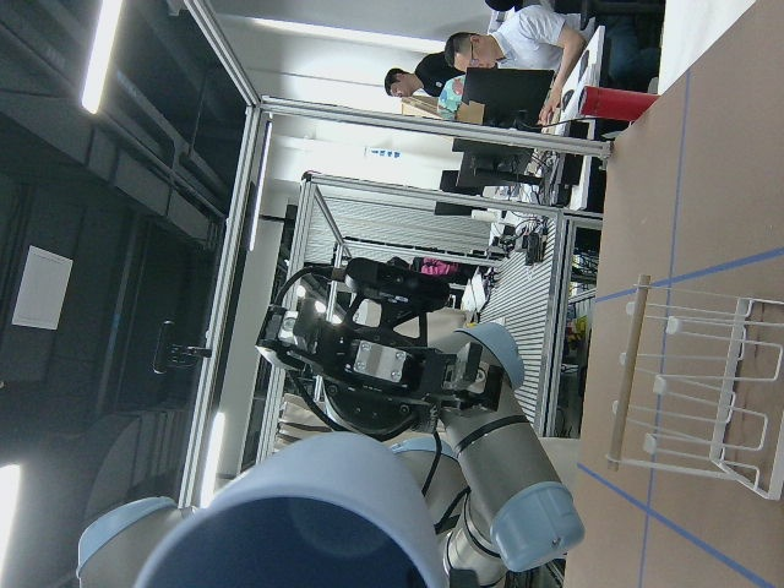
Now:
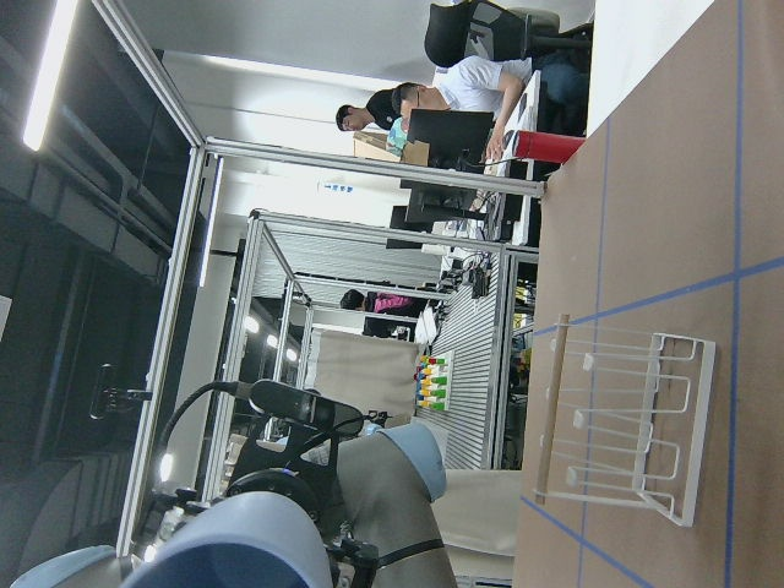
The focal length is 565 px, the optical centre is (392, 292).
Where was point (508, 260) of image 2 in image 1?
[566, 225]
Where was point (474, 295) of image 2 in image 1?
[528, 262]
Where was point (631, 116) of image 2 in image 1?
[718, 66]
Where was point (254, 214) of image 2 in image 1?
[306, 177]
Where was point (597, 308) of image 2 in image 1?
[671, 272]
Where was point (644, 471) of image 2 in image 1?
[724, 440]
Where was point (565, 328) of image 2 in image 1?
[645, 290]
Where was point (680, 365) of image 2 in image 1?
[769, 331]
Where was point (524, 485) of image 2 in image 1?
[585, 453]
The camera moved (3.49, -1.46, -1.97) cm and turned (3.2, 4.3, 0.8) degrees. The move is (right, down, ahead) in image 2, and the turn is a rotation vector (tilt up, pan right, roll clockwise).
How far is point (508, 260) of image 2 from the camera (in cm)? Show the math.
Same point in image 1: (566, 225)
Lens distortion: small
Corrected for the turn = (566, 225) rotated by (-3.2, -4.3, -0.8) degrees = (519, 256)
Parallax in x = 519 - 508 = 11 px
Pixels from centre = 519 - 392 = 127 px
Depth = (focal length * move right - pixels from centre * move ahead) / parallax = (565 * 3.49 - 127 * (-1.97)) / 11 = (1971.85 - (-250.19)) / 11 = 2222.04 / 11 = 202.0 cm
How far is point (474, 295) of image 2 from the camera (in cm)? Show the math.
Same point in image 1: (528, 262)
Lens distortion: small
Corrected for the turn = (528, 262) rotated by (-3.2, -4.3, -0.8) degrees = (483, 292)
Parallax in x = 483 - 474 = 9 px, too small to triangulate
Estimated depth ≈ 229.2 cm
